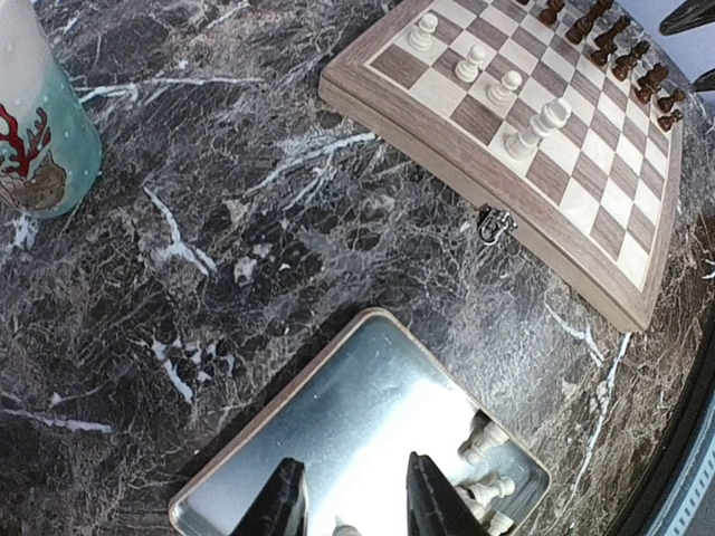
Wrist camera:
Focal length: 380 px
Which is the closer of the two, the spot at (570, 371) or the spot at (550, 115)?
The spot at (550, 115)
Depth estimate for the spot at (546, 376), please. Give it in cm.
22.3 cm
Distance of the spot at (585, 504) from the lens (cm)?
20.7 cm
